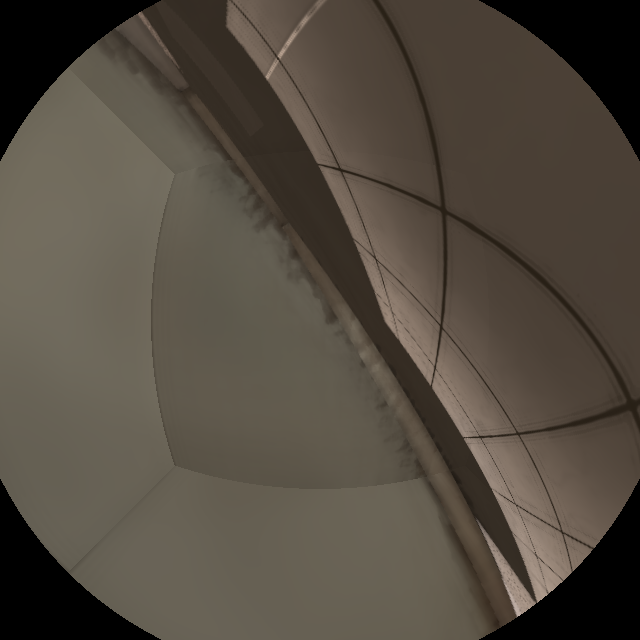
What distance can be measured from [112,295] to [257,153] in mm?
761

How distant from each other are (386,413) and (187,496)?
79.7 cm

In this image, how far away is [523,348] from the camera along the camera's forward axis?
0.215ft

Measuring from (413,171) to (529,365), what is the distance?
10.4cm

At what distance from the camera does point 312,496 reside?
79 millimetres

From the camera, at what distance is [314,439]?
0.123 metres

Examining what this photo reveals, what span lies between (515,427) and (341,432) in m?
0.145

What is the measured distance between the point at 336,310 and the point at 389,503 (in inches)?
60.86

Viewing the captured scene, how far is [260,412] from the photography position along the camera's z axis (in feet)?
0.304

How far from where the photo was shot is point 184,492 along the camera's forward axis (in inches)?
1.38

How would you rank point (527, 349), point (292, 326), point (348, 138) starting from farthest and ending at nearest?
point (292, 326), point (348, 138), point (527, 349)

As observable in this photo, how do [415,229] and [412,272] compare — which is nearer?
[415,229]

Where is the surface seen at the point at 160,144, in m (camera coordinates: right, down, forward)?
(-0.172, -0.189, 0.129)

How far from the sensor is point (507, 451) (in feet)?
0.359

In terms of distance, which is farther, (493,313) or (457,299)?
(457,299)

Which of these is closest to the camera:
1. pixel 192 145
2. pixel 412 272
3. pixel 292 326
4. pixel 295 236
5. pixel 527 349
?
pixel 527 349

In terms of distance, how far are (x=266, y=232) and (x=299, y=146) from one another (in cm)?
41.9

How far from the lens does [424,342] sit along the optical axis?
0.753 feet

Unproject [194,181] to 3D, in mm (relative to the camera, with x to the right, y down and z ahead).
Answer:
(-148, -163, 186)

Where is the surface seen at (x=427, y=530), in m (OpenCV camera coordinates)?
(0.173, 0.338, 0.194)

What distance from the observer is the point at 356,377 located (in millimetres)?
520

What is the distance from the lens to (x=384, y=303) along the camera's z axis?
326 mm

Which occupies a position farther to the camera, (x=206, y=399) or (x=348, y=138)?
(x=348, y=138)
